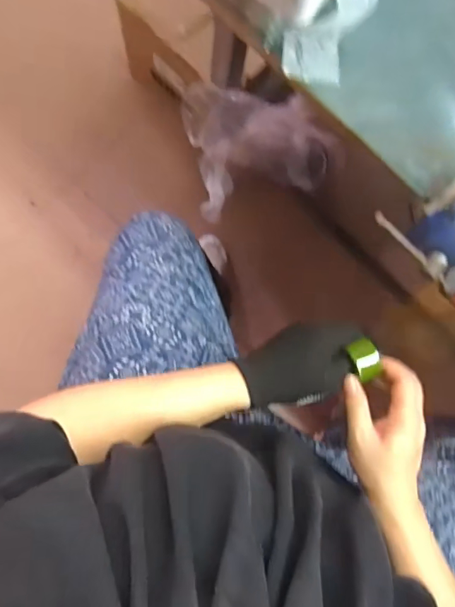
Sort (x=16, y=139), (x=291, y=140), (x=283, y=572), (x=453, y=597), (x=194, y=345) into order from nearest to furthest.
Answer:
(x=283, y=572) < (x=453, y=597) < (x=194, y=345) < (x=291, y=140) < (x=16, y=139)

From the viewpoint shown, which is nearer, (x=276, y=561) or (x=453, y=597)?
(x=276, y=561)

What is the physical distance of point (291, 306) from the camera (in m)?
1.100

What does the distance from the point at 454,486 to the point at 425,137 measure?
404 millimetres

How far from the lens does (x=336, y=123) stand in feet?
1.418

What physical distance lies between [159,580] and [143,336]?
34.5 centimetres

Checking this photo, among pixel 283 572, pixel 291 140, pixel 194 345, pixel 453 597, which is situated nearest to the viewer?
pixel 283 572

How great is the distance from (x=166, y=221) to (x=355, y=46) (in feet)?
1.016

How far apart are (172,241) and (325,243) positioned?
496 millimetres

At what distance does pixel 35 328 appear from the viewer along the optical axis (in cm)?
109.3

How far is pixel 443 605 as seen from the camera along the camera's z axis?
38.5 cm

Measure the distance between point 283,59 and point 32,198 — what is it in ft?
2.745

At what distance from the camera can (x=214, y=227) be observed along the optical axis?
1.096m

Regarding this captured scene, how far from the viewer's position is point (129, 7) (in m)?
0.938

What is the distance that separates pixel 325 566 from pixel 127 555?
126mm

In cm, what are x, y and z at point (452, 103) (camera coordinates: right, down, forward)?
(20.6, -18.0, 42.5)

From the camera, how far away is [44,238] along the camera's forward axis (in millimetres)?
1099

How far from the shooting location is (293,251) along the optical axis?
106.3cm

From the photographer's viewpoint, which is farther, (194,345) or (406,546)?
(194,345)

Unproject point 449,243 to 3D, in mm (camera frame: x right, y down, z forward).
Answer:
(167, -44, 347)

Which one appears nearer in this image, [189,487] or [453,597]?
[189,487]

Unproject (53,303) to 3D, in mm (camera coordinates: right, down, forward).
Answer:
(-396, 3, 1095)

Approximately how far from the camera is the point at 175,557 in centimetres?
22.1
